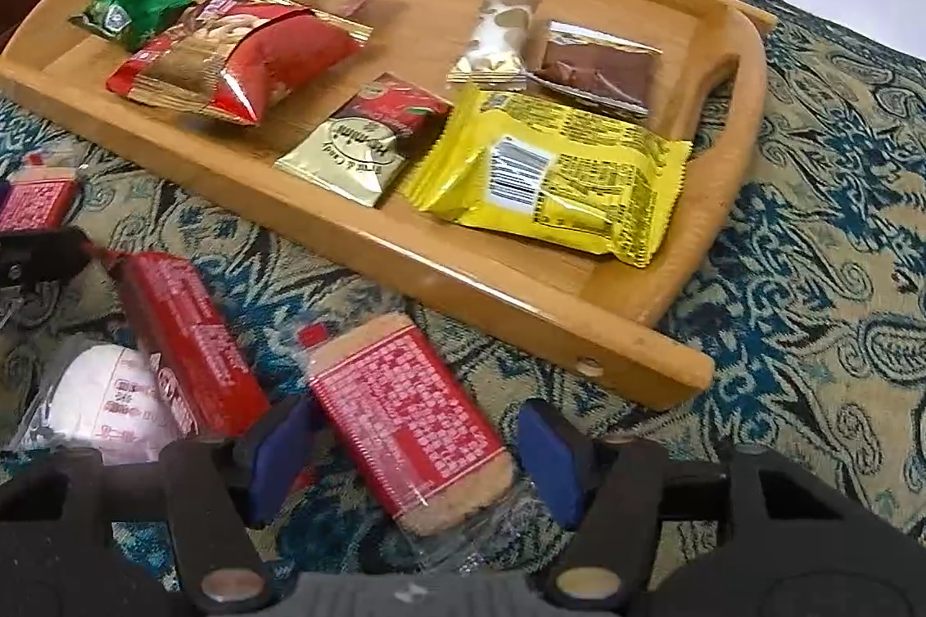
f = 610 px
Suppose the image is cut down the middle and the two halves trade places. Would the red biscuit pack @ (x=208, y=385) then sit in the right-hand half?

Yes.

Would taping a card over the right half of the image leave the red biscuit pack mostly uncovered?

Yes.

